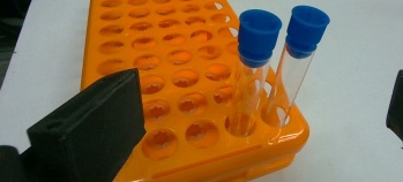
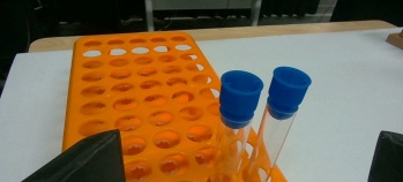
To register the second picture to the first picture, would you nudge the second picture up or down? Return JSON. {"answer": "up"}
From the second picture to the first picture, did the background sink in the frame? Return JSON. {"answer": "no"}
